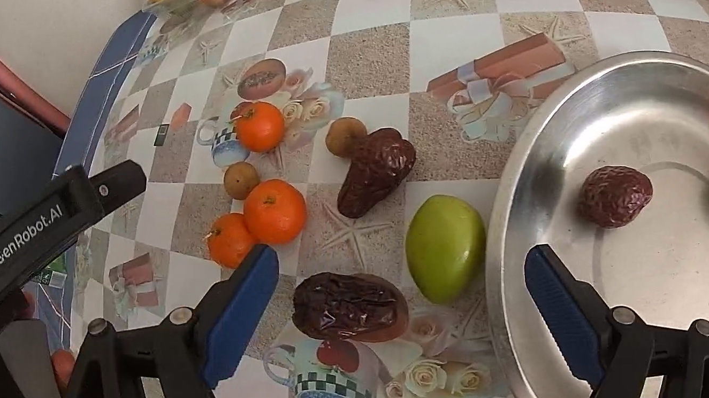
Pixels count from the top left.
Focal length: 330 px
breadth of the green fruit at x=447, y=237 (inches):
1.5
depth to the dark brown wrinkled fruit at x=613, y=194 (inches):
5.2
the steel plate camera depth (inches):
6.3
